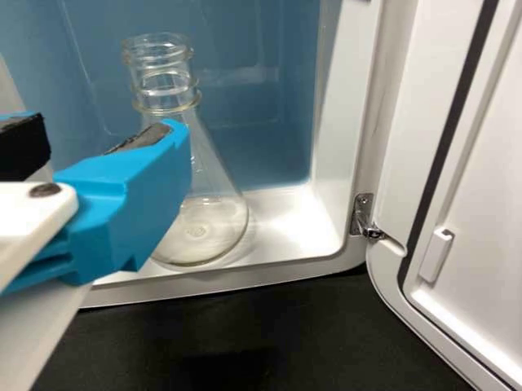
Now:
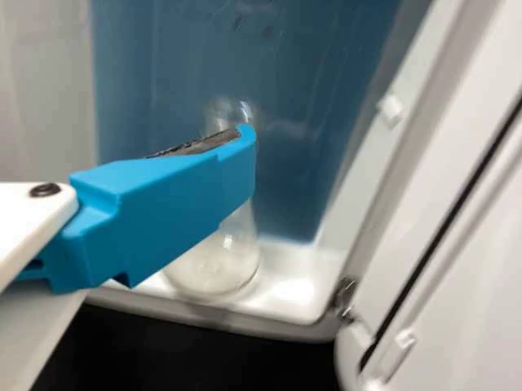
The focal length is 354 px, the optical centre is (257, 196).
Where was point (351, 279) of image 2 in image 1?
[364, 195]
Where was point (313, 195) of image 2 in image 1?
[294, 131]
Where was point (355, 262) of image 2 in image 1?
[364, 176]
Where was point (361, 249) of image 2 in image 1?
[366, 161]
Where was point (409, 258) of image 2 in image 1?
[424, 149]
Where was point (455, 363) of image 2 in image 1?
[506, 242]
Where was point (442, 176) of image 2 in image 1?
[440, 39]
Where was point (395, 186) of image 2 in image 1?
[387, 74]
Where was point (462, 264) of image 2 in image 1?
[488, 132]
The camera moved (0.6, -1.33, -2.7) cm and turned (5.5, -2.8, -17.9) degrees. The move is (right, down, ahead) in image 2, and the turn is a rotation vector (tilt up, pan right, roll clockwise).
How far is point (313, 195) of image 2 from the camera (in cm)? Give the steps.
In image 1: (294, 131)
Lens distortion: small
Without the rotation = (294, 131) rotated by (-5.5, 2.8, 17.9) degrees = (324, 182)
Disparity in y = 182 - 195 = -13 px
Pixels from centre = 182 - 196 = -14 px
Depth = (focal length × move down - pixels from centre × move ahead) / disparity = (354 × (-1.33) - (-14) × (-2.7)) / (-13) = (-470.82 - 37.8) / (-13) = -508.62 / (-13) = 39.1 cm
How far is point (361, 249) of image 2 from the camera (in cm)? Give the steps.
In image 1: (366, 161)
Lens distortion: small
Without the rotation = (366, 161) rotated by (-5.5, 2.8, 17.9) degrees = (385, 233)
Disparity in x = 385 - 361 = 24 px
Pixels from centre = 385 - 257 = 128 px
Depth = (focal length × move right - pixels from centre × move ahead) / disparity = (354 × 0.6 - 128 × (-2.7)) / 24 = (212.4 - (-345.6)) / 24 = 558 / 24 = 23.2 cm
